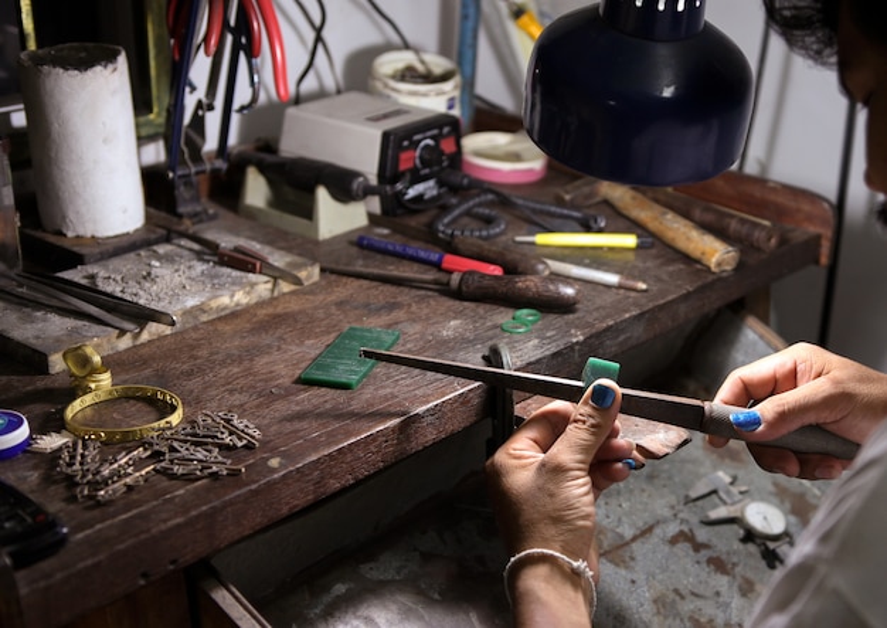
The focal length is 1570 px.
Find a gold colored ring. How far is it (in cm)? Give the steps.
Pixel: (118, 396)
Opposite edges: (65, 418), (180, 407)
Span in pixels = sqrt((180 - 65)**2 + (418 - 407)**2) = 116 px
Physical span ~ 7.2 cm
Depth = focal length * physical span / span in pixels = 1570 * 7.2 / 116 = 97.4 cm
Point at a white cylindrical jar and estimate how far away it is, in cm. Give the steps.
Pixel: (82, 139)
Opposite edges: (67, 44), (98, 237)
Span in pixels = sqrt((98 - 67)**2 + (237 - 44)**2) = 195 px
Physical span ~ 14.2 cm
Depth = focal length * physical span / span in pixels = 1570 * 14.2 / 195 = 114.3 cm
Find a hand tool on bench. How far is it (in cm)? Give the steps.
Pixel: (632, 404)
Opposite edges: (364, 349), (857, 447)
Span in pixels = sqrt((857 - 364)**2 + (447 - 349)**2) = 503 px
Physical span ~ 31.5 cm
Depth = focal length * physical span / span in pixels = 1570 * 31.5 / 503 = 98.3 cm
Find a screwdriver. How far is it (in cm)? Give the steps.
Pixel: (482, 287)
Opposite edges: (320, 267), (575, 295)
Span in pixels = sqrt((575 - 320)**2 + (295 - 267)**2) = 257 px
Physical span ~ 18.4 cm
Depth = focal length * physical span / span in pixels = 1570 * 18.4 / 257 = 112.4 cm
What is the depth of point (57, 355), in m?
1.018
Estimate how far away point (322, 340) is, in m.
1.075
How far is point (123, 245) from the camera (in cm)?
116.2
